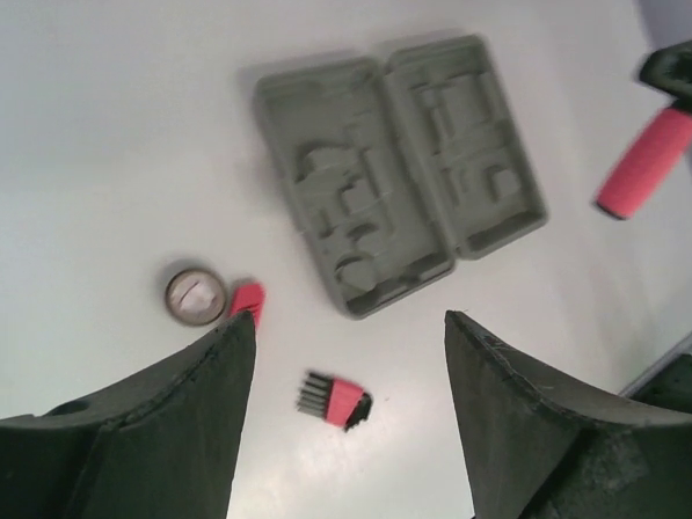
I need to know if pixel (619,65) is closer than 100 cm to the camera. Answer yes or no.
Yes.
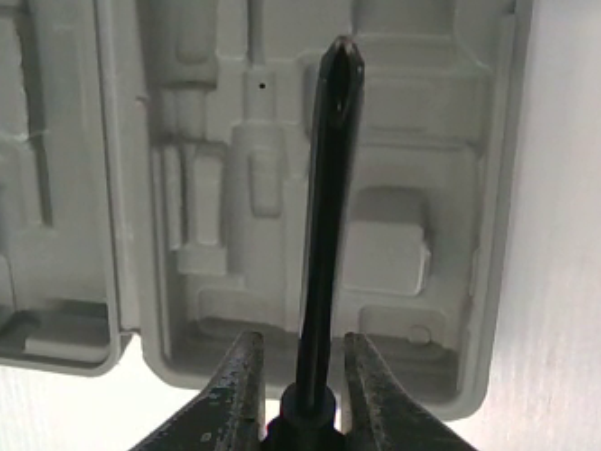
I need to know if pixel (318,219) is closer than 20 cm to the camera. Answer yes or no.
Yes.
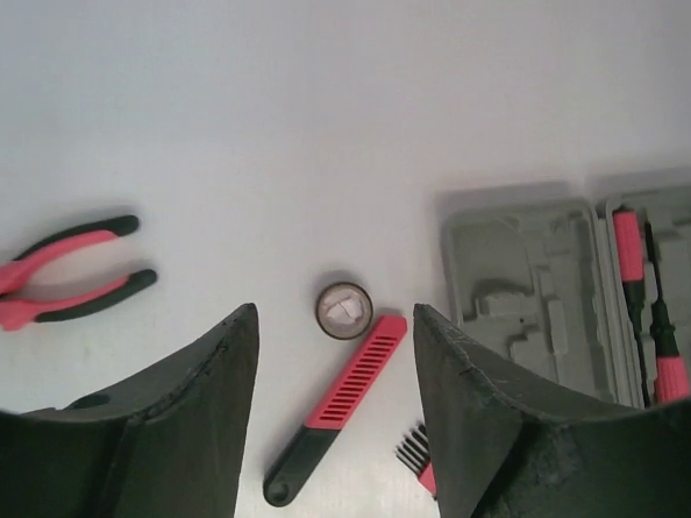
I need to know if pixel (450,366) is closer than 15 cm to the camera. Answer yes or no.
Yes.
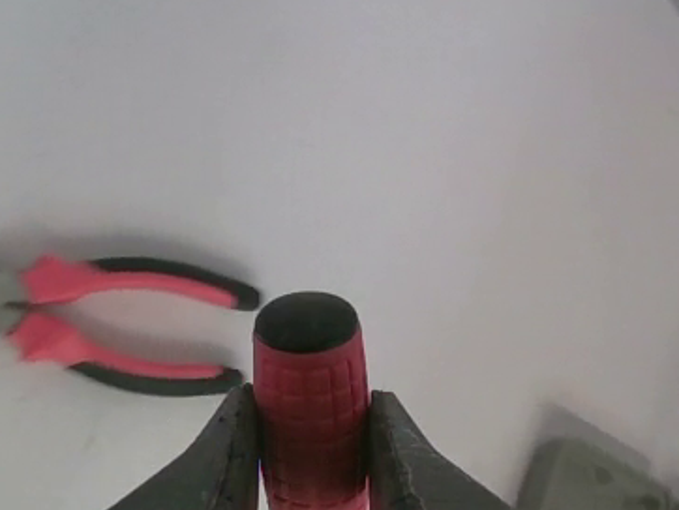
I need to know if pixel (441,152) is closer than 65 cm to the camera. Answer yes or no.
Yes.
